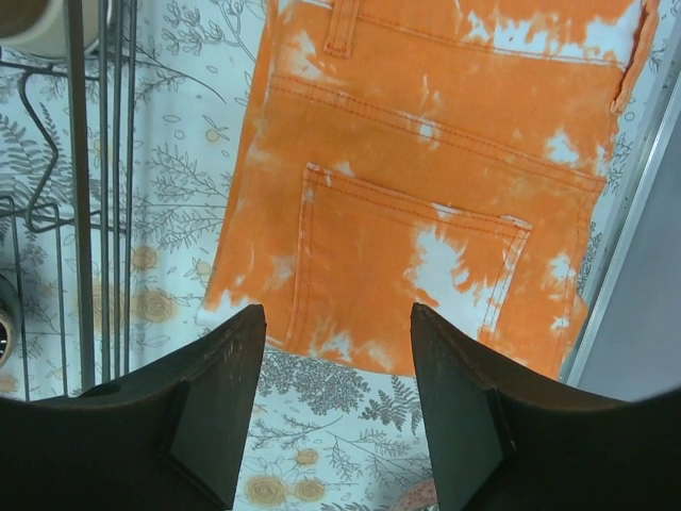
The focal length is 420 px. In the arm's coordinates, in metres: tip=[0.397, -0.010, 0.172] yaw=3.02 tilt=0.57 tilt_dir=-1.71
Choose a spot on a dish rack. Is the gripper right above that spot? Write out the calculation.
Dish rack: pixel (55, 207)
Going straight down, the gripper lands at: (338, 241)
Gap right in the picture ~ -0.203 m
Gap up in the picture ~ 0.011 m
Picture right, in the arm's axes = (cos(yaw), sin(yaw)) = (cos(3.02), sin(3.02)) = (-0.993, 0.121)
Picture up, in the arm's axes = (-sin(yaw), cos(yaw)) = (-0.121, -0.993)
Move = gap right * picture right + gap up * picture up = -0.203 * (-0.993, 0.121) + 0.011 * (-0.121, -0.993) = (0.200, -0.035) m
Goal = tip + move = (0.397, -0.010) + (0.200, -0.035) = (0.597, -0.045) m
Distance to move = sqrt(0.200**2 + (-0.035)**2) = 0.203 m
Lined up (within 0.02 m)? 0.203 >= 0.02, so no
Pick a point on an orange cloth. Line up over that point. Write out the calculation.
Orange cloth: pixel (424, 148)
Going straight down, the gripper lands at: (338, 241)
Gap right in the picture ~ 0.052 m
Gap up in the picture ~ 0.053 m
Picture right, in the arm's axes = (cos(yaw), sin(yaw)) = (cos(3.02), sin(3.02)) = (-0.993, 0.121)
Picture up, in the arm's axes = (-sin(yaw), cos(yaw)) = (-0.121, -0.993)
Move = gap right * picture right + gap up * picture up = 0.052 * (-0.993, 0.121) + 0.053 * (-0.121, -0.993) = (-0.058, -0.046) m
Goal = tip + move = (0.397, -0.010) + (-0.058, -0.046) = (0.339, -0.056) m
Distance to move = sqrt((-0.058)**2 + (-0.046)**2) = 0.074 m
Lined up before the move (within 0.02 m)? 0.074 >= 0.02, so no
